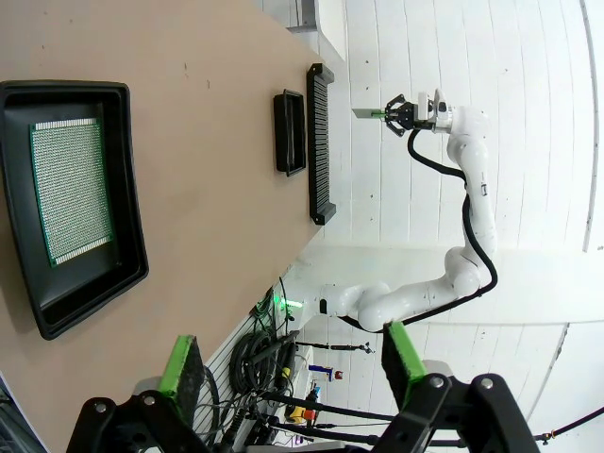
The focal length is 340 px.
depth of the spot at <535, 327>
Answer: 2.036 m.
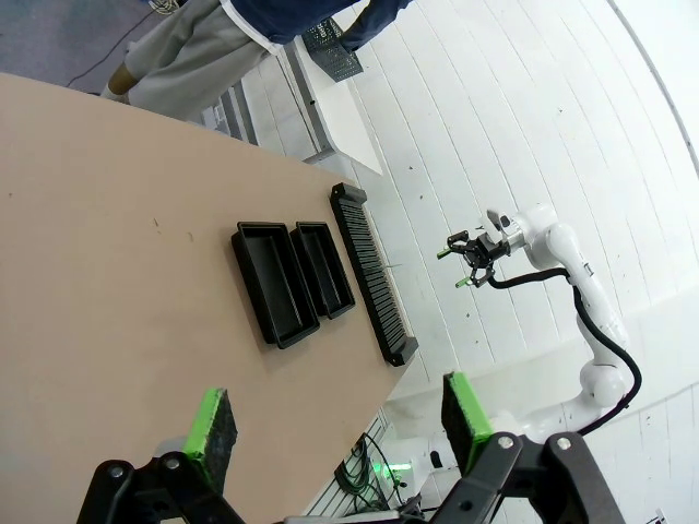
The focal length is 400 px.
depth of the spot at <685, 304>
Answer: 1.548 m.
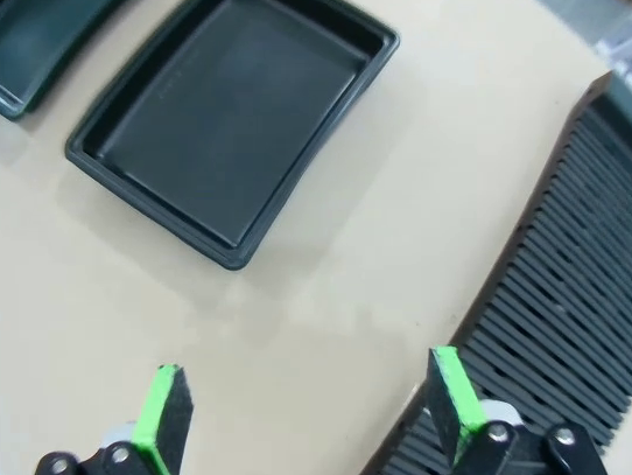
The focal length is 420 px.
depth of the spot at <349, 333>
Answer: 0.262 m.
